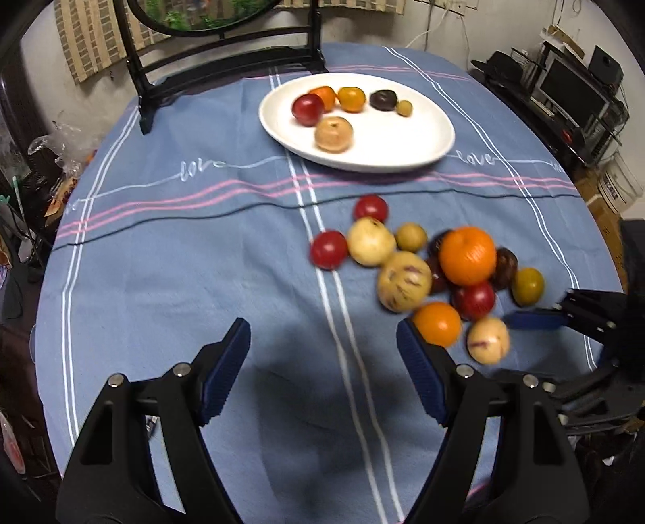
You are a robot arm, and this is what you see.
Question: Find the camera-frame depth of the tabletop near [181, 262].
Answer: 199 mm

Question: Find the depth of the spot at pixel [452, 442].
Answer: 43 mm

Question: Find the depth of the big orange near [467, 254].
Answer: 151 mm

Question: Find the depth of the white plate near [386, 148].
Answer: 272 mm

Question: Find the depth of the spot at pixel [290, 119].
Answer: 292 mm

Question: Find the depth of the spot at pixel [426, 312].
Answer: 162 mm

